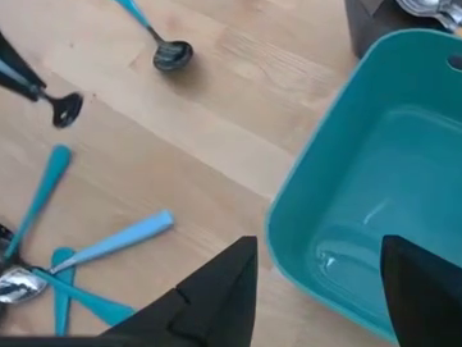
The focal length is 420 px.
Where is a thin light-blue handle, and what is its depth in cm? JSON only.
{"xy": [146, 228], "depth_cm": 34.4}
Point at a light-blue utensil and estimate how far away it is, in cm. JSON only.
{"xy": [64, 252], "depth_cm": 35.1}
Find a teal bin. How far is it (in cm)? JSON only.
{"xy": [422, 167], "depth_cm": 33.5}
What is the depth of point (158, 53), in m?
0.414
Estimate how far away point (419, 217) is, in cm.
31.9
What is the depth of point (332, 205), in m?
0.331
